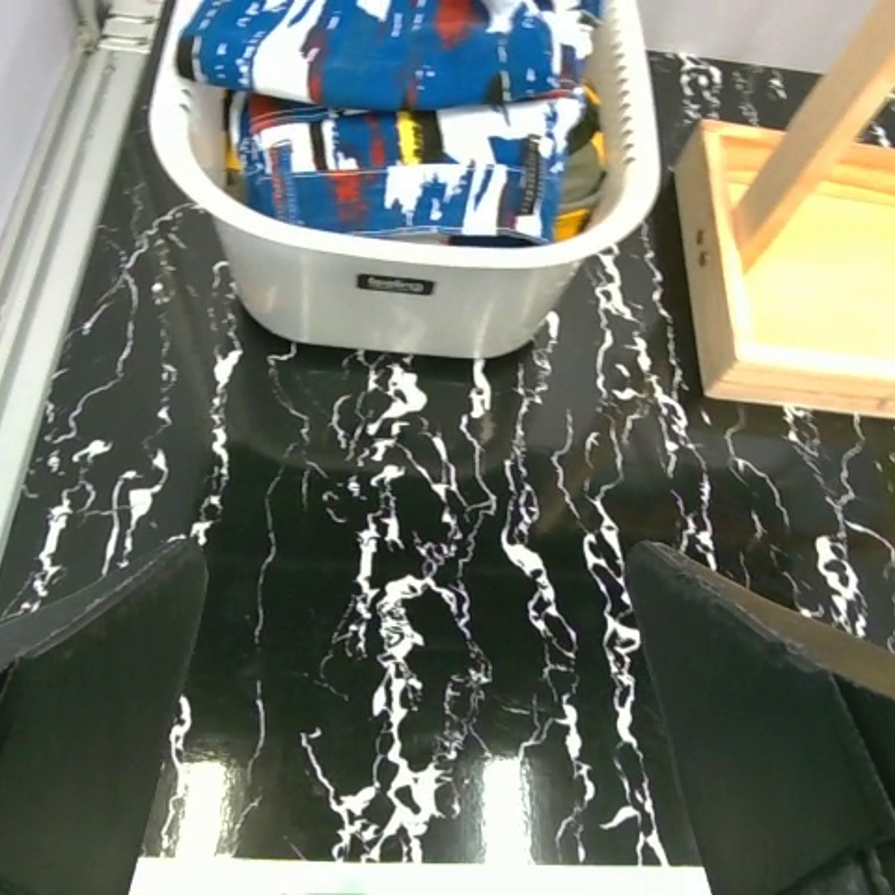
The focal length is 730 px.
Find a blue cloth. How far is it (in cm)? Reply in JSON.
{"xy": [340, 55], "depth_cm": 40.7}
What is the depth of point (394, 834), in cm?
39.4
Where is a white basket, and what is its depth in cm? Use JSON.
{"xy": [455, 302], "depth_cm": 44.5}
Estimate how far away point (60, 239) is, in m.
0.539
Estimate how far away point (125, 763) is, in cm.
10.6
